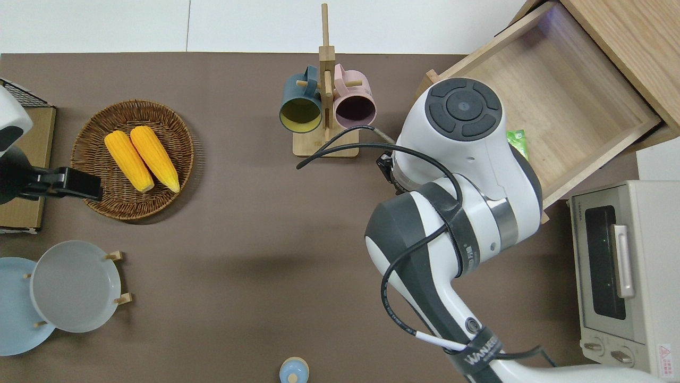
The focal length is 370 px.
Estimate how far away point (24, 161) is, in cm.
41.0
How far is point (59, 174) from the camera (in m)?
0.431
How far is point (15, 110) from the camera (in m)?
0.353
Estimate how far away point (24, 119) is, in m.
0.356
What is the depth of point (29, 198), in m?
0.516
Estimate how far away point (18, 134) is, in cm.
36.0
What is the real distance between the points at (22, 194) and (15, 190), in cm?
3.5
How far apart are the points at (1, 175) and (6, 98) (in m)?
0.083
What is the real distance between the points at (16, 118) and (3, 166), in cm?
6.8
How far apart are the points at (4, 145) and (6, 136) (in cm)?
1.0
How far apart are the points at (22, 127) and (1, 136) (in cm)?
1.8
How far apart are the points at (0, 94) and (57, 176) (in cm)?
10.8
